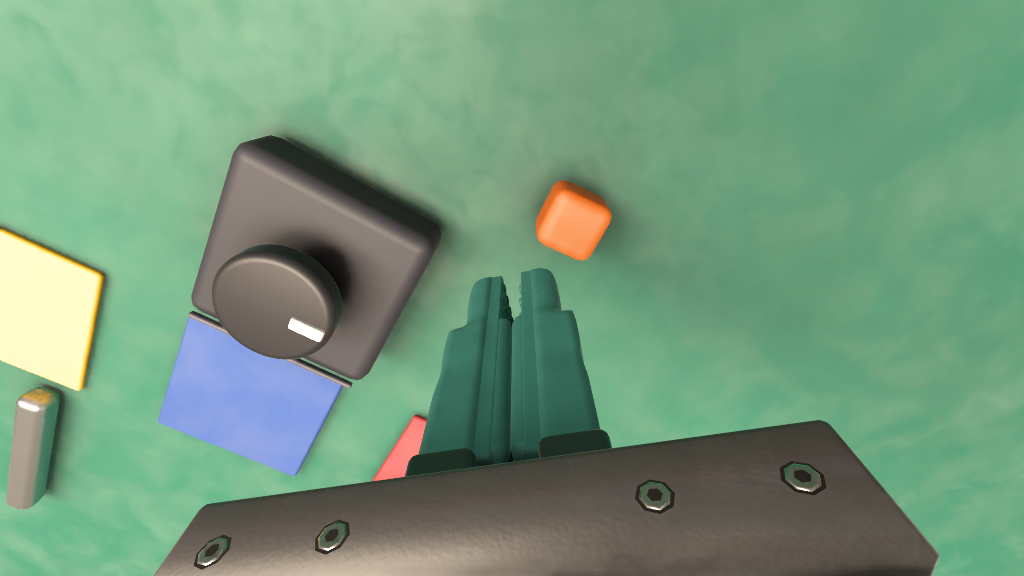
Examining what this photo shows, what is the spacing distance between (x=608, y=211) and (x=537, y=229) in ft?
0.115

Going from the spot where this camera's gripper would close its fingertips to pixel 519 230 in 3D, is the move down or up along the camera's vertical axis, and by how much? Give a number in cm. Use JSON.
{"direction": "up", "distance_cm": 3.9}

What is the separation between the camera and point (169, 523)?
1.193 feet

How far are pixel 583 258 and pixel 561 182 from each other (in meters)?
0.039

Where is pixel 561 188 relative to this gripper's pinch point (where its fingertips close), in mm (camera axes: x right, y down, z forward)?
(21, -54, 60)

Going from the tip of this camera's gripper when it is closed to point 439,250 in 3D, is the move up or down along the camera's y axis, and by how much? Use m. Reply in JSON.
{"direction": "up", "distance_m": 0.028}

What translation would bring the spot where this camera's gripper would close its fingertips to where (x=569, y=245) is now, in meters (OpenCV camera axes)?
(0.025, -0.028, 0.063)

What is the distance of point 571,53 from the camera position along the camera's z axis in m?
0.207

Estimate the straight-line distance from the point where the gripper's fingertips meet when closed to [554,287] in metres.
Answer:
0.023

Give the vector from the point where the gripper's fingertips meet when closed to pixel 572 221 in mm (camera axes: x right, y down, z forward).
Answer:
(26, -38, 58)

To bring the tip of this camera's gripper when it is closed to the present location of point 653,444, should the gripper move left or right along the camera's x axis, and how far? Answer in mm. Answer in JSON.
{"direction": "right", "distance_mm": 17}

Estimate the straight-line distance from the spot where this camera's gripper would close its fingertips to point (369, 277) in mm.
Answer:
101

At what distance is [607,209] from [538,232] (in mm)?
34

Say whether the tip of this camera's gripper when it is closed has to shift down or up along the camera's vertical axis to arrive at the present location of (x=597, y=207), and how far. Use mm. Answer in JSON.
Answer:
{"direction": "up", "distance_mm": 45}

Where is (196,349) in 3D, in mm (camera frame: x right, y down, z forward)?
(-197, 38, 281)

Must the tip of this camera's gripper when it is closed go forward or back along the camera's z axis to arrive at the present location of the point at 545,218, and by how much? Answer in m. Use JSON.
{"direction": "forward", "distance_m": 0.061}

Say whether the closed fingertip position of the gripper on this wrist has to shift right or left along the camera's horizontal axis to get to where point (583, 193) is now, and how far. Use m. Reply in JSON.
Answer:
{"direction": "right", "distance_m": 0.032}

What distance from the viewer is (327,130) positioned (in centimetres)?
22.5

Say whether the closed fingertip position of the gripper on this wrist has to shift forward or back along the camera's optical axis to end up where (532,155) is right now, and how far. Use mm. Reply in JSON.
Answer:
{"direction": "forward", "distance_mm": 74}

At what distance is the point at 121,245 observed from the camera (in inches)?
10.08
